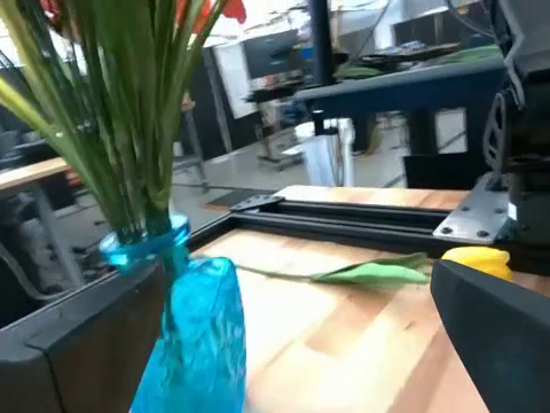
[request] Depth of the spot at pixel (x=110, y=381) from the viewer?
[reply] 7.5 centimetres
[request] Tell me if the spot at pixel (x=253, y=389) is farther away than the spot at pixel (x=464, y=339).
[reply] yes
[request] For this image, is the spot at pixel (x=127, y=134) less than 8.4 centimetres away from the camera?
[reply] no
